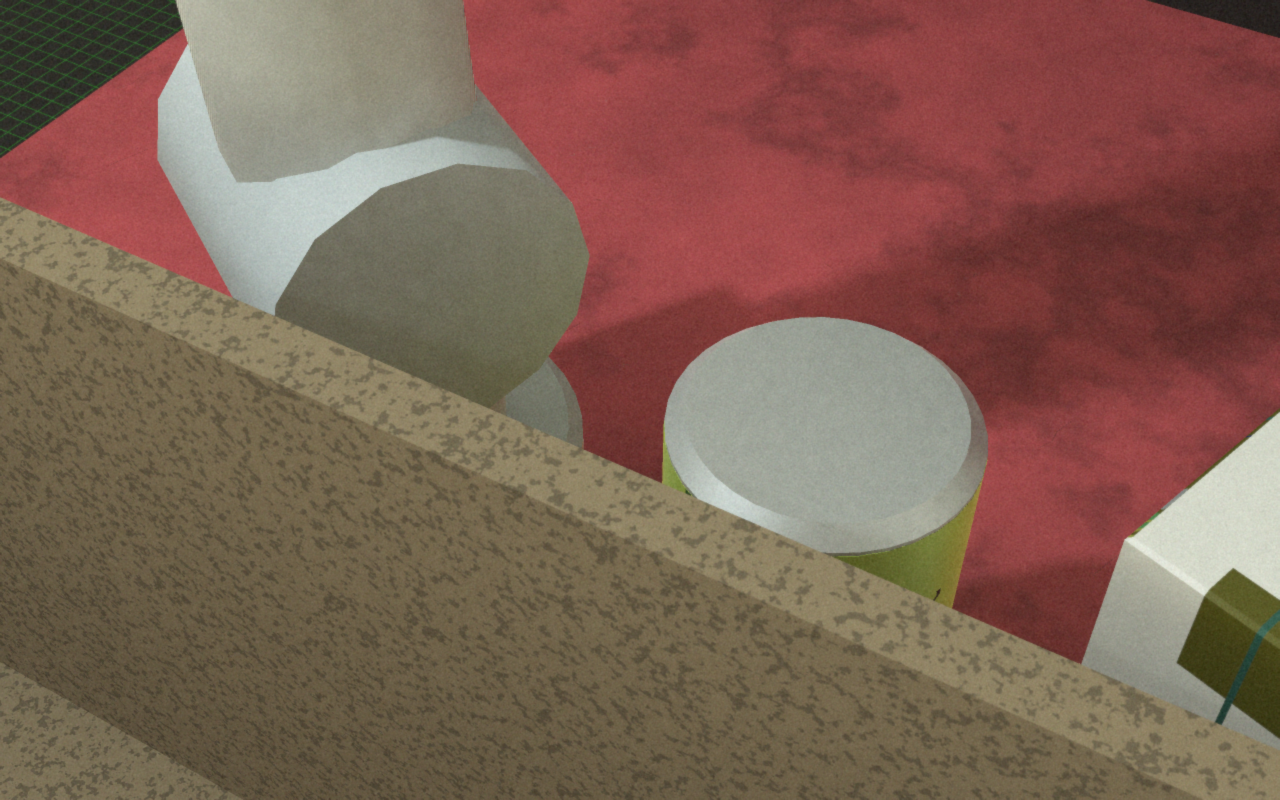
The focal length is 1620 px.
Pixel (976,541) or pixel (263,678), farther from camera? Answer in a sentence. Pixel (976,541) is farther.
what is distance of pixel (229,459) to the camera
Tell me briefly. 0.29 m, roughly.
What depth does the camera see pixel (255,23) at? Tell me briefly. 0.32 m.
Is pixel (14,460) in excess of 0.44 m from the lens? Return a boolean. false
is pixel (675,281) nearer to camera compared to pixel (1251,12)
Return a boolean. true
